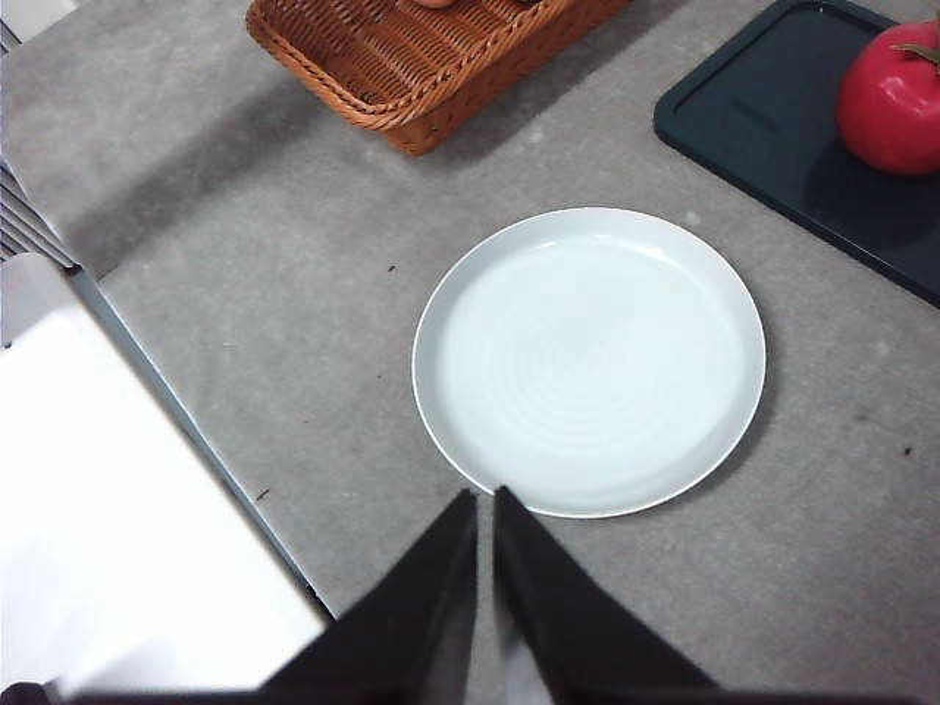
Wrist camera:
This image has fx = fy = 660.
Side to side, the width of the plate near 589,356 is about 18.4 cm.
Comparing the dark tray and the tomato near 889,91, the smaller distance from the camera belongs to the tomato.
